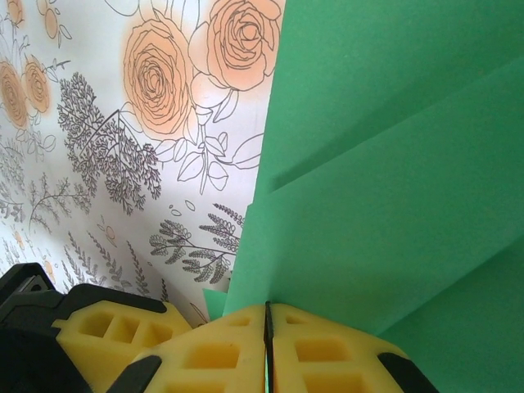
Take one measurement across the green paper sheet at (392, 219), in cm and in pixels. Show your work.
Actual size ≈ 3.5 cm
Edges: (353, 149), (434, 295)
Size in the image = √((434 - 353)² + (295 - 149)²) = 167 px
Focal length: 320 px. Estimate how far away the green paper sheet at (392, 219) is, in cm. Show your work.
Distance = focal length · actual size / size in the image = 320 · 3.5 / 167 = 6.7 cm
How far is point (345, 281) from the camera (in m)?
0.075
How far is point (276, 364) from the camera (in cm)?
6.0
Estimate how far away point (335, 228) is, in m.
0.074
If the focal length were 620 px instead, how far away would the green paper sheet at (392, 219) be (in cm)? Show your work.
Distance = focal length · actual size / size in the image = 620 · 3.5 / 167 = 13.0 cm
